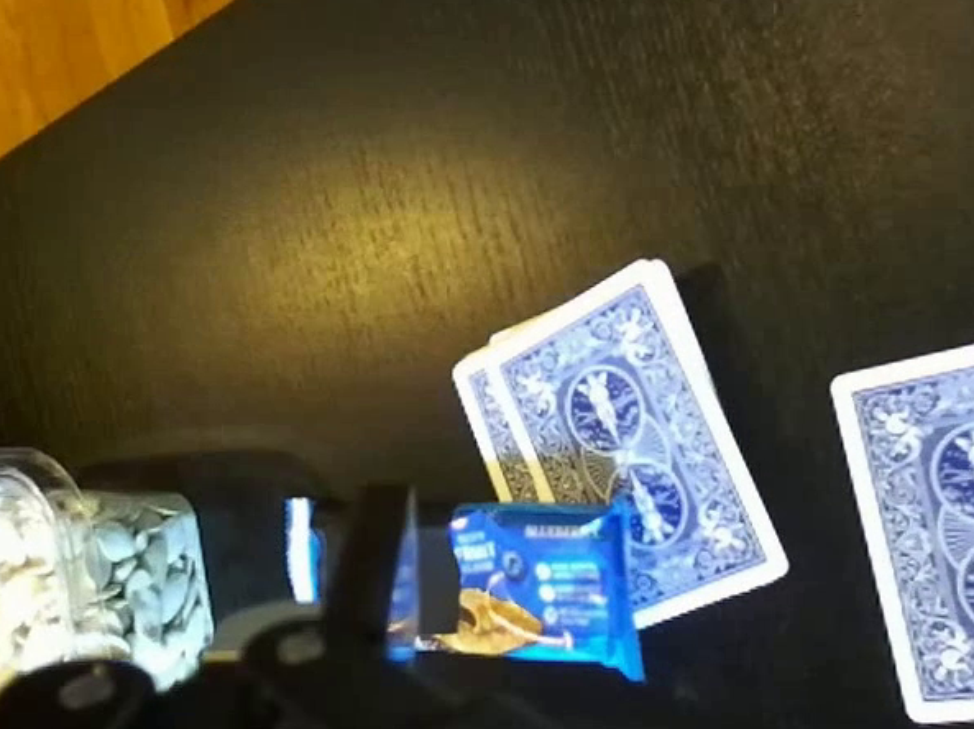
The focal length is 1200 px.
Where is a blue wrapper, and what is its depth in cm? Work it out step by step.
Position in the image: (536, 554)
Endpoints: (537, 659), (559, 506)
Apparent size = √((559 − 537)² + (659 − 506)²) = 155 px
Physical size ≈ 4.6 cm
Distance = focal length × physical size / apparent size = 1200 × 4.6 / 155 = 35.6 cm
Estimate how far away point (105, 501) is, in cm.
40.8
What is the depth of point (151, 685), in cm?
11.3
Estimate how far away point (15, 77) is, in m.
1.70
